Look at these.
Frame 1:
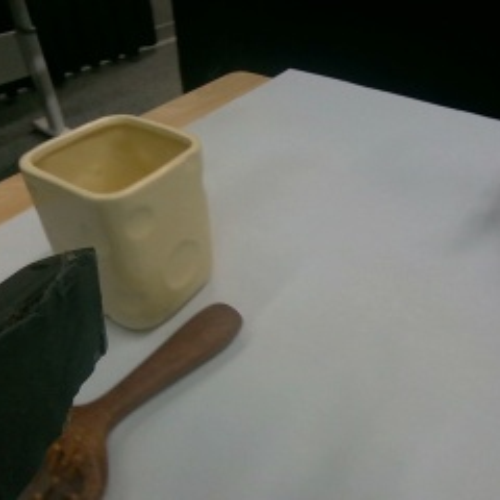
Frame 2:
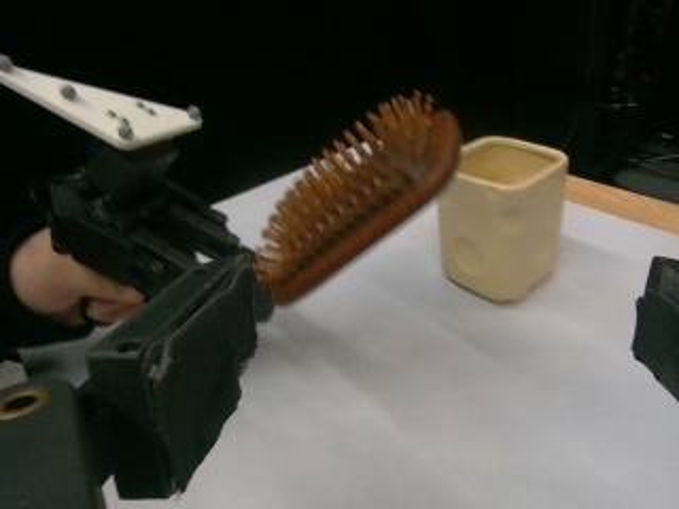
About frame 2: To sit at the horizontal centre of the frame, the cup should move left.
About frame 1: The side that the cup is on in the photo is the left.
